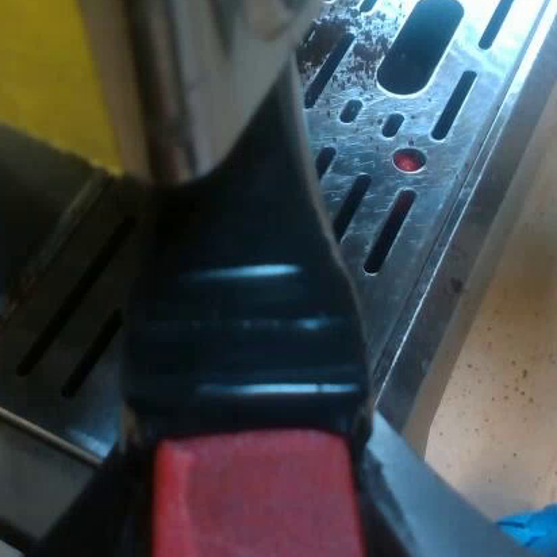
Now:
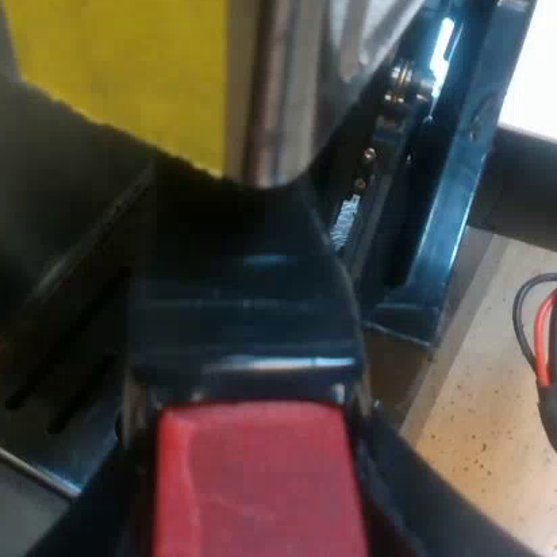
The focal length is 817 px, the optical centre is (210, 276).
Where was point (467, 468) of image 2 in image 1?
[507, 397]
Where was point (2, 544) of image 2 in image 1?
[26, 513]
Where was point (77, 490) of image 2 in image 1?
on the gripper
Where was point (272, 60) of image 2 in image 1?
[151, 31]
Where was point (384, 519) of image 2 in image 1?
on the gripper
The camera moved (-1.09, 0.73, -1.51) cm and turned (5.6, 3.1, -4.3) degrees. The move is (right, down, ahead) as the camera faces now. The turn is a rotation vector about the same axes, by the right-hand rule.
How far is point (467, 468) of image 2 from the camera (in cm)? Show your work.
In image 1: (507, 397)
Lens distortion: small
Corrected for the turn = (507, 397) rotated by (-5.6, -3.1, 4.3) degrees = (451, 498)
Shift in y = 498 - 468 = 30 px
Pixels from centre = 498 - 276 = 222 px
Depth = (focal length · move down - pixels from centre · move ahead) / shift = (817 · 0.73 - 222 · (-1.51)) / 30 = (596.41 - (-335.22)) / 30 = 931.63 / 30 = 31.1 cm
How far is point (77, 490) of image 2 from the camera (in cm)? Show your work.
In image 1: it moves with the camera, so can't triangulate
Estimated depth ≈ 9.1 cm
